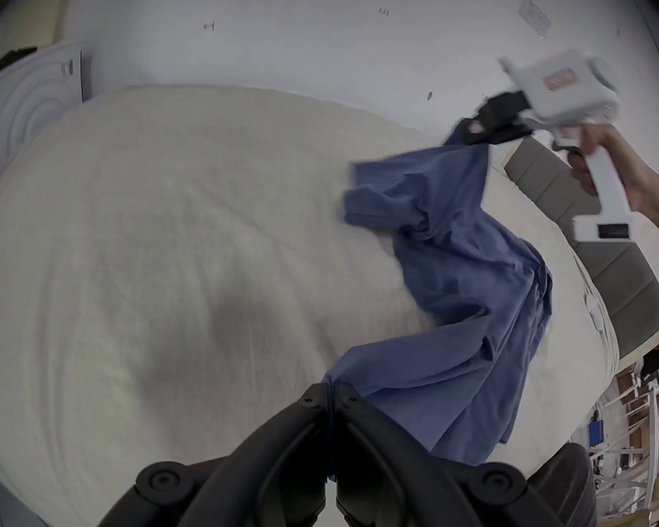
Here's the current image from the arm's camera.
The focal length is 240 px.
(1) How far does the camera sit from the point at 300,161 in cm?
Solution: 35.9 cm
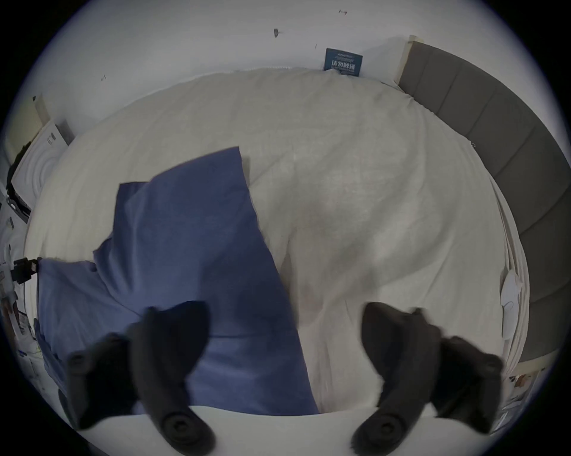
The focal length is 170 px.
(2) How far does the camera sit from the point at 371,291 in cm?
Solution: 12.6 cm
